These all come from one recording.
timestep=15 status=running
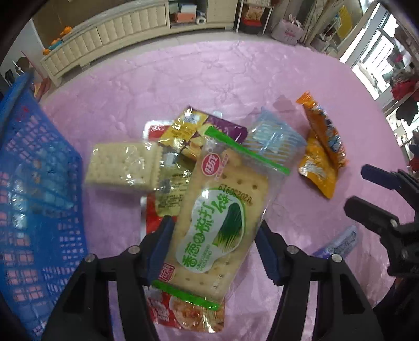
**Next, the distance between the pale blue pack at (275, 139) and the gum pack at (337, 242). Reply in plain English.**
Around 5.2 inches, point to point.

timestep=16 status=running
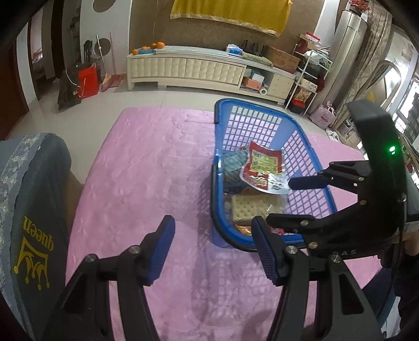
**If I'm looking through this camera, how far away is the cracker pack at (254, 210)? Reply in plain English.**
It's 9.2 inches away.

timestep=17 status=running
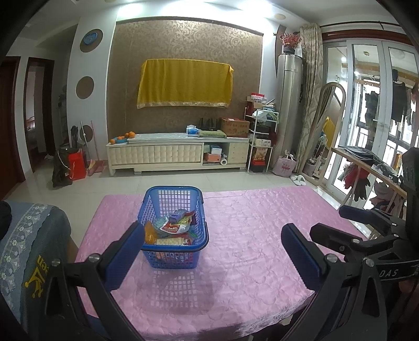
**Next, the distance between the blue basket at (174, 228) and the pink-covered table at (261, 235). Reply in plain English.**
Best guess: 11.9 inches.

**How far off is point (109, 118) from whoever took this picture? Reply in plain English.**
Roughly 66.5 inches.

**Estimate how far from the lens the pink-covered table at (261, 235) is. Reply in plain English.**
Close to 20.7 inches.

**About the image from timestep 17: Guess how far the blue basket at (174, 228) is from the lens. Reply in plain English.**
It's about 17.5 inches away.

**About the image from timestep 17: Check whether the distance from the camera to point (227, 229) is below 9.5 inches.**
No

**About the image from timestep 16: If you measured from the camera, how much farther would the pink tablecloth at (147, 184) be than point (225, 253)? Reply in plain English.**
Around 1.9 inches deeper.

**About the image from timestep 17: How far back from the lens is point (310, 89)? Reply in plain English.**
About 64.6 inches.

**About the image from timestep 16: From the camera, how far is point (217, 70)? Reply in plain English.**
Estimated at 50.6 inches.

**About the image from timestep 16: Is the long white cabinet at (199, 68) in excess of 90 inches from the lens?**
No

